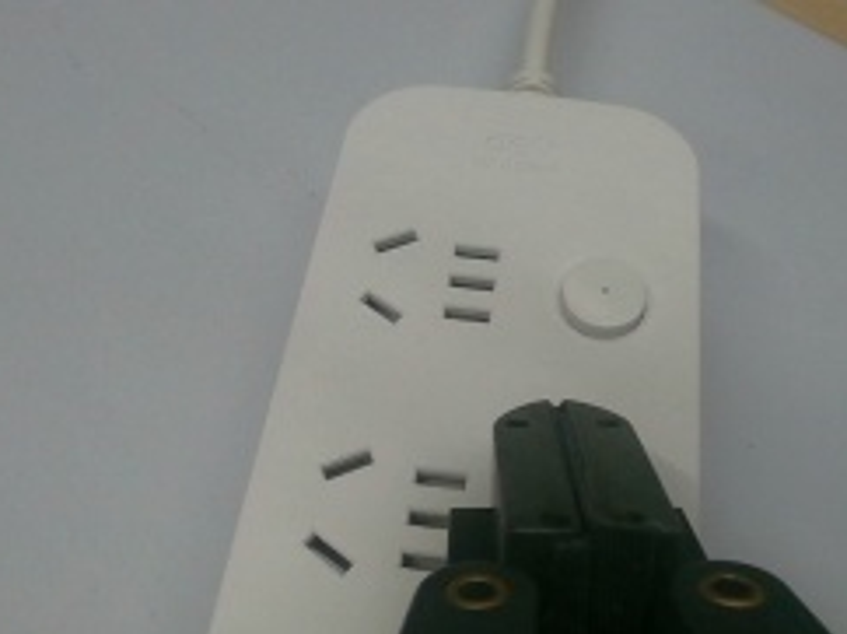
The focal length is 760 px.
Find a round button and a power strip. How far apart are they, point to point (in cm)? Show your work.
Round button: at (603, 288), depth ≈ 12.7 cm
Power strip: at (502, 288), depth ≈ 12.8 cm
Gap in the image plane ≈ 1.7 cm
Depth gap = 12.8 - 12.7 = 0.1 cm
Total distance = √(gap in the image plane² + depth gap²) = √(1.7² + 0.1²) = 1.7 cm
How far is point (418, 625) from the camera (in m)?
0.065
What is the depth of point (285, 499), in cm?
11.2
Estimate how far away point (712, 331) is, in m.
0.163
